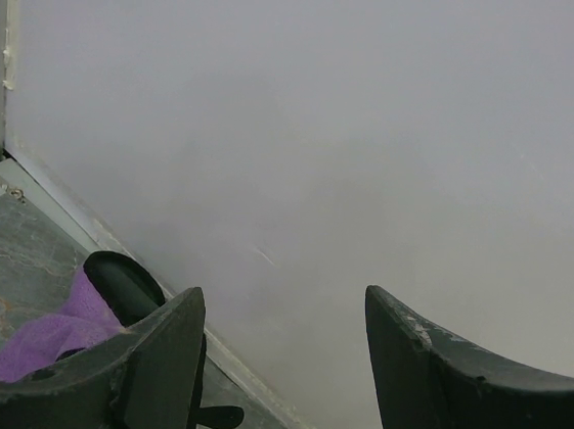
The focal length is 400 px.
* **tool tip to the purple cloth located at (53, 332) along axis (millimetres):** 40
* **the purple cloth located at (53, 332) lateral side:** left
